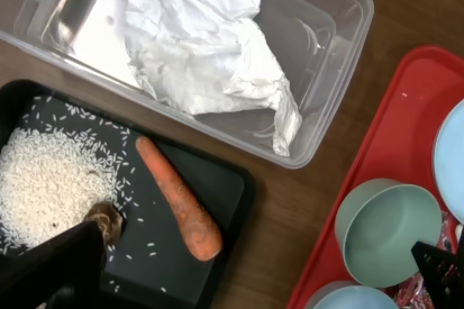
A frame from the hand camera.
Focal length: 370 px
Q1. If the red serving tray at [436, 78] were shoved to the right across the picture, would it head toward the middle or the edge?
A1. The edge.

Q2. Which way should the red serving tray at [436, 78] be pushed to move it toward the nearest side edge of the photo, right or left?
A2. Right.

